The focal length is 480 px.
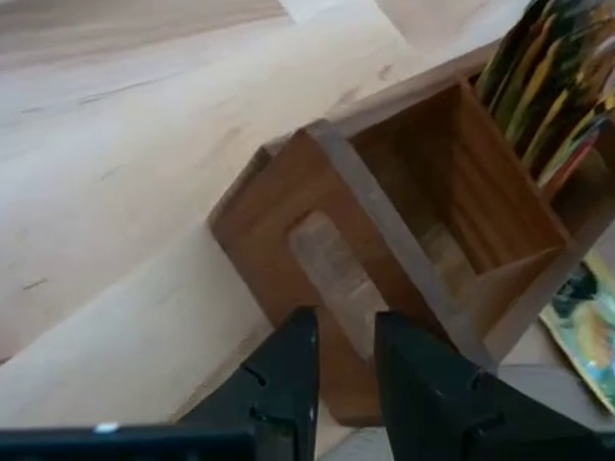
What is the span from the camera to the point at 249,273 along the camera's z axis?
14.5 centimetres

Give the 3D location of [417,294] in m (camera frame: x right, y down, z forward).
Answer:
(0.023, 0.013, 0.098)

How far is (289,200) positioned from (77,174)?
6.6cm

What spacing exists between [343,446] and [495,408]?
0.309ft

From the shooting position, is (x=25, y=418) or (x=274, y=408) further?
(x=25, y=418)

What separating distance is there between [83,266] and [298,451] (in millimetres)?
92

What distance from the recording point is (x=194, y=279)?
5.64 inches

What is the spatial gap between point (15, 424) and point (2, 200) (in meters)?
0.06

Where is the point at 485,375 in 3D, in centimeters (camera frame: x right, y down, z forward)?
(2.7, 2.2, 7.3)

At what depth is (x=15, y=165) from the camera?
0.431ft

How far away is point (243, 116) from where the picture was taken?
17.3cm

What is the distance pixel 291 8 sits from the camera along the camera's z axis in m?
0.20

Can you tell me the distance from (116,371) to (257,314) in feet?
0.14

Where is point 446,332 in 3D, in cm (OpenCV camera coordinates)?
(2.8, 2.1, 9.7)

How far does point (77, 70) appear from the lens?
0.15m

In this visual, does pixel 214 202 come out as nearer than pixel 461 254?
Yes

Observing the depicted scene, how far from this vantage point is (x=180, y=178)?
0.502ft

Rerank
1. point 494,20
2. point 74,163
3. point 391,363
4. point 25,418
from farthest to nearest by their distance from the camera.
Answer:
point 494,20 → point 74,163 → point 25,418 → point 391,363

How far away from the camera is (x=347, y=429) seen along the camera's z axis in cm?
14.8

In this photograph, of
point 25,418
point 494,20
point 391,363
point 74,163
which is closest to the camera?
point 391,363

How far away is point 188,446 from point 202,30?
0.564 ft

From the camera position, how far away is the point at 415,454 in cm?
7.8

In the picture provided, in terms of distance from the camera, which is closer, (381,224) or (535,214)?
(381,224)
